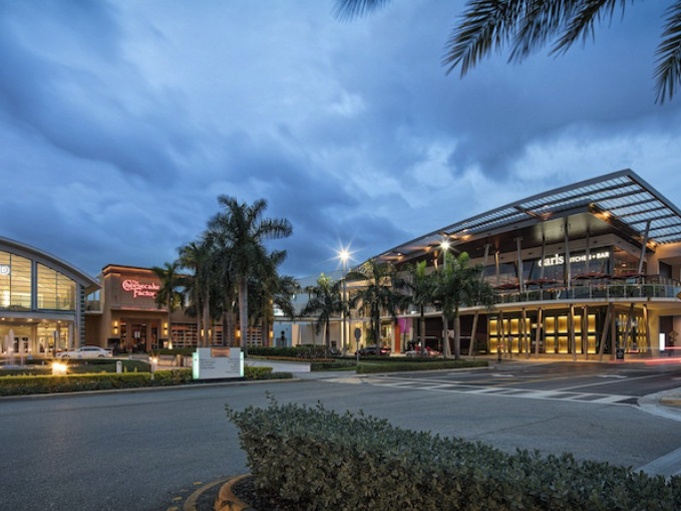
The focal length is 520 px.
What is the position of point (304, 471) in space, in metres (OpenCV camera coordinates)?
(-0.33, 2.01, 4.81)

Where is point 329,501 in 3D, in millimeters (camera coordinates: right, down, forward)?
(-92, 2088, 4381)

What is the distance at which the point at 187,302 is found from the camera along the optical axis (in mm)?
79015

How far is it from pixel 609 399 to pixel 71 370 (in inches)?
993

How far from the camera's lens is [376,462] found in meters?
4.20

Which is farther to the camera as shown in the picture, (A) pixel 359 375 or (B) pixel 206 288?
(B) pixel 206 288

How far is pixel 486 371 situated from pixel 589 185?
59.0ft

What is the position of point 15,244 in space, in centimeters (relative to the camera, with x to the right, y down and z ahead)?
(-3366, -114, 5408)

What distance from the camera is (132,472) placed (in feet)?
24.0

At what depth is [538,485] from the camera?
3349 millimetres

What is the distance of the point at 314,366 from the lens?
3158 cm

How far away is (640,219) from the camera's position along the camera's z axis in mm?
48473

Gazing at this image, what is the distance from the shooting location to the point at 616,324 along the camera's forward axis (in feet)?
162

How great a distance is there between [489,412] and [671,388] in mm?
11459

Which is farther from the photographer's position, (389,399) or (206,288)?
(206,288)

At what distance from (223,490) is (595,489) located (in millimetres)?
3908

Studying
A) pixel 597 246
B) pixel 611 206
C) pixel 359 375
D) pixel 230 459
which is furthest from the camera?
pixel 597 246

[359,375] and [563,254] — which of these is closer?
[359,375]

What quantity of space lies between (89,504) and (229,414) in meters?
1.79

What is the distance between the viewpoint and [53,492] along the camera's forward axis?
6.42 meters

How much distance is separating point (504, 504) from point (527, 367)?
3539 cm

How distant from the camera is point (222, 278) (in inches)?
1415

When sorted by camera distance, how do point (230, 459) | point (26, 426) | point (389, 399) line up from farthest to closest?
point (389, 399) > point (26, 426) > point (230, 459)
